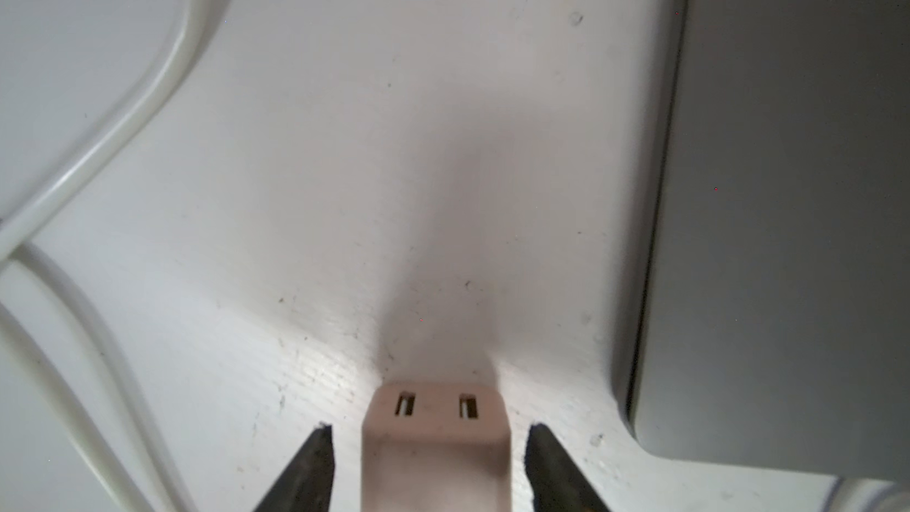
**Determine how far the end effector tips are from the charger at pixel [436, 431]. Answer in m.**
0.004 m

